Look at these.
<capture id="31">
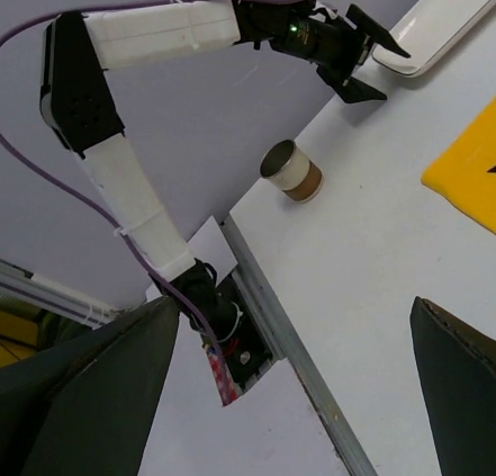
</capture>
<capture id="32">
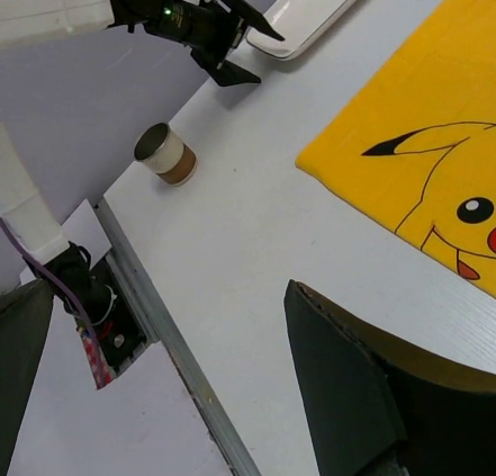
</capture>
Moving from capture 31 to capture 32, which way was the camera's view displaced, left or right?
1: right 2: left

1

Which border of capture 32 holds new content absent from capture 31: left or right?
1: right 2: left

1

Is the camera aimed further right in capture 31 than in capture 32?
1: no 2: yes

1

